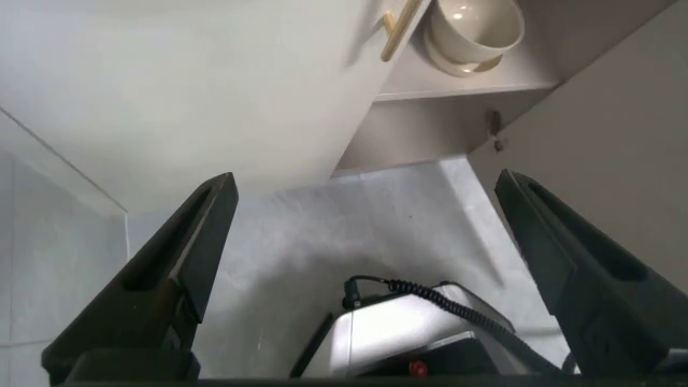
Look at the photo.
1. For the log: distance between pixel (213,161) and pixel (85,47) (inches)?
9.8
2. distance from pixel (450,292) to pixel (232,286) (inches)?
17.3
3. the camera and pixel (85,47) less than 4 inches apart?
No
4. I'd like the distance from the camera to pixel (636,206). Answer in inches.
22.3
5. What is the direct line distance between pixel (636,206) and pixel (242,230) (inches)?
28.9
6. Can you tell how far pixel (450,292) is from the camera (inches)?
24.2
7. depth from camera for pixel (601,65)
Answer in inches.
21.5
